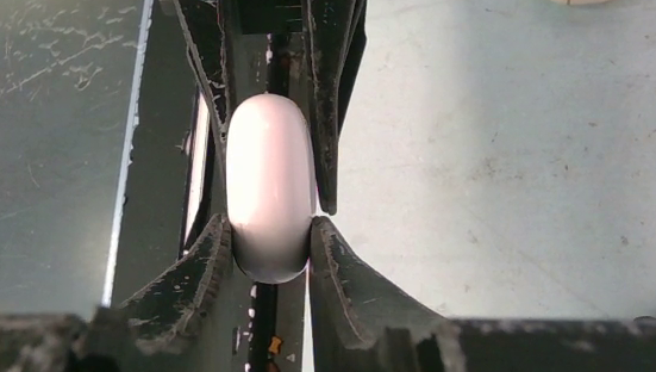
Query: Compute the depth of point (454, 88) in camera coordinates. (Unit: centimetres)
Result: 31
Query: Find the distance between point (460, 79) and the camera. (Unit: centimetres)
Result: 31
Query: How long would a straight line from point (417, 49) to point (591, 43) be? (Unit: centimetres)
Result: 9
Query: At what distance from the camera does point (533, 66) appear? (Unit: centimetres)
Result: 30
